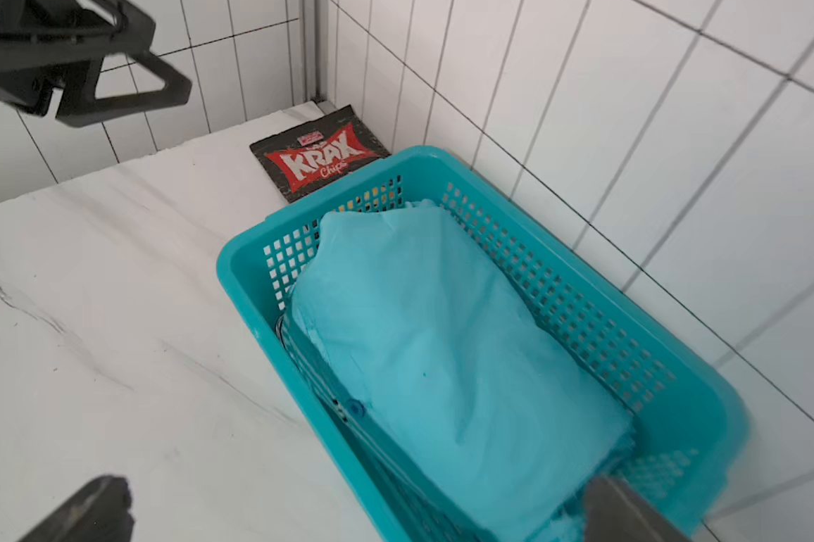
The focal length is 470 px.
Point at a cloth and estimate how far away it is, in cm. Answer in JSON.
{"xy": [405, 306], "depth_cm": 37.3}
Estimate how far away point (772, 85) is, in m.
0.272
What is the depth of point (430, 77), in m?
0.539
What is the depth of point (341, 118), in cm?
71.2
